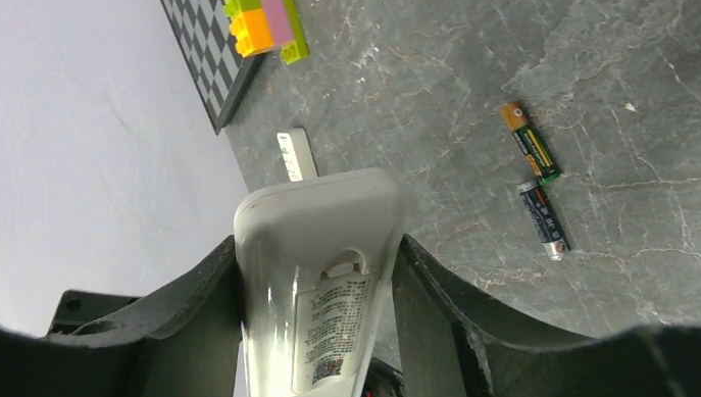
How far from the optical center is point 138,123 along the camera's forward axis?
2.371ft

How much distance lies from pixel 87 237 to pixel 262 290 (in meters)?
0.694

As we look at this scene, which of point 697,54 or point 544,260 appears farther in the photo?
point 544,260

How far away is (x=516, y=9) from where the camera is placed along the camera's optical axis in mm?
202

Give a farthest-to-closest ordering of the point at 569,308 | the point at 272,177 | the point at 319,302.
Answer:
the point at 272,177 > the point at 569,308 > the point at 319,302

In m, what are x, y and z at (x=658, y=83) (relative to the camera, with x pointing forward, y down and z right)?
(0.166, -0.042, 0.112)

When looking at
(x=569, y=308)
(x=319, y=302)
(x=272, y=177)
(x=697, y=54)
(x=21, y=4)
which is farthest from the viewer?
(x=21, y=4)

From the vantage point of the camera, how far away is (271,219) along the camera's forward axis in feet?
0.356

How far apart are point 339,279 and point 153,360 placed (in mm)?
71

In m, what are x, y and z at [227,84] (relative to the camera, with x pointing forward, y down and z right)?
(0.546, -0.144, -0.156)

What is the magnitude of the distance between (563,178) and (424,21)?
0.374 feet

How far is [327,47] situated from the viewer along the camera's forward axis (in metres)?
0.351

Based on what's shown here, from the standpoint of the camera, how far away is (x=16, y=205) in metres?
0.643

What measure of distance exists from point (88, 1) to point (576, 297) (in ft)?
2.633

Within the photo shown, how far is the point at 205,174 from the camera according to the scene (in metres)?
0.772

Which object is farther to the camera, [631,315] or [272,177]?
[272,177]

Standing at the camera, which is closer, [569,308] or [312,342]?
[312,342]

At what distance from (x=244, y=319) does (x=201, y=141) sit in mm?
695

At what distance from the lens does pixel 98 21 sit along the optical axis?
2.283 ft

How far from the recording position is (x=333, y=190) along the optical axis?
11.5cm

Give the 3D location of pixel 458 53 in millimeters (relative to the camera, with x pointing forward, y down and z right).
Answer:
(240, -78, 58)

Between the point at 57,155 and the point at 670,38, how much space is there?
2.526ft

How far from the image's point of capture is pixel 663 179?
17.7 cm
